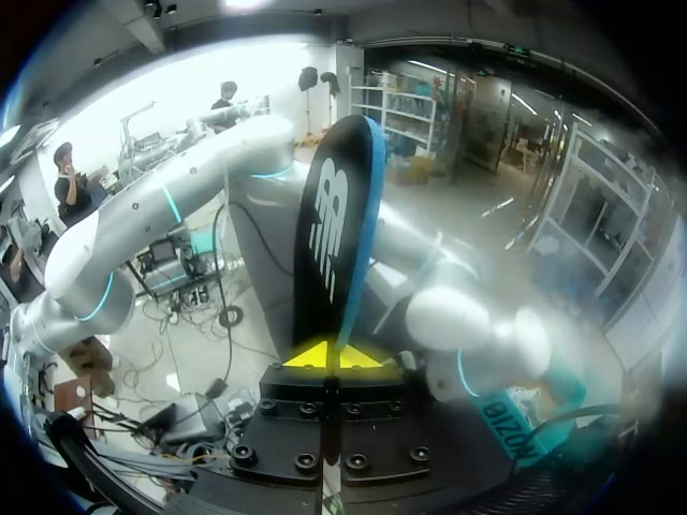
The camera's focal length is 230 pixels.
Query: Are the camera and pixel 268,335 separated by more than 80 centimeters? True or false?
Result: true
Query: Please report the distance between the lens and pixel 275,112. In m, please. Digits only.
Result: 3.618
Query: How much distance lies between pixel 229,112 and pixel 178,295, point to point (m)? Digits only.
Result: 1.567
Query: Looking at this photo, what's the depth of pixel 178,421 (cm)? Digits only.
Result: 70.3
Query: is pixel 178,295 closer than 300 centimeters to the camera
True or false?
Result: true
